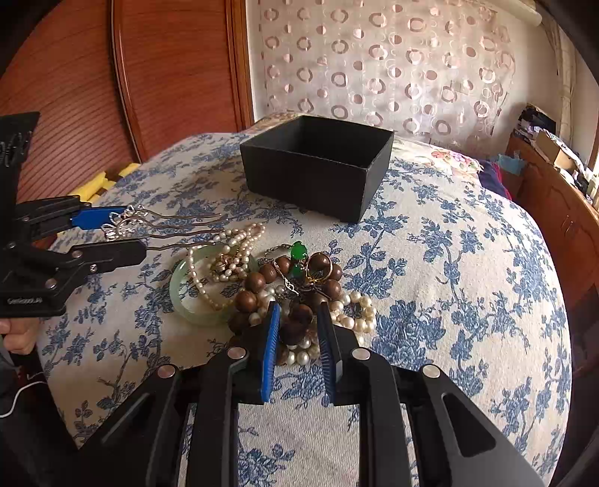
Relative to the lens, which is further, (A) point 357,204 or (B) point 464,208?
(B) point 464,208

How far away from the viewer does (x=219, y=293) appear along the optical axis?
159mm

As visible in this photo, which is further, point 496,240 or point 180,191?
point 180,191

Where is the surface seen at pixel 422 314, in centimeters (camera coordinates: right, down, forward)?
(8.6, 4.3, 13.9)

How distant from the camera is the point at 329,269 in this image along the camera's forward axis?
5.99 inches

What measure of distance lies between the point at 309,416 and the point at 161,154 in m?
0.489

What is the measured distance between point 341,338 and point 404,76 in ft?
6.876

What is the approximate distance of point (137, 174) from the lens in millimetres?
325

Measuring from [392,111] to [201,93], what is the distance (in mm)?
1533

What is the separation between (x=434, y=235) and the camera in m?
0.191

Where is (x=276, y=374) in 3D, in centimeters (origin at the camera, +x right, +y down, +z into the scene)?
(-1.3, 7.0, 12.0)

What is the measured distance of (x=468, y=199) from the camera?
23.5 centimetres

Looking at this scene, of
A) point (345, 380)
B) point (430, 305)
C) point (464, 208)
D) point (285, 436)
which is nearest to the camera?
point (345, 380)

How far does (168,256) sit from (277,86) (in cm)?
227.1

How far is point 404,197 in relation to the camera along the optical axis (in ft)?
0.763

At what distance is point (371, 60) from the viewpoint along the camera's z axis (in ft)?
4.367

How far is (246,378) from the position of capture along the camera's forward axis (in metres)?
0.068

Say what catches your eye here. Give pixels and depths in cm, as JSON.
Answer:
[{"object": "open black box", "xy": [318, 168], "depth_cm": 18.0}, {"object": "blue-flowered bedspread", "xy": [449, 262], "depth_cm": 16.9}]
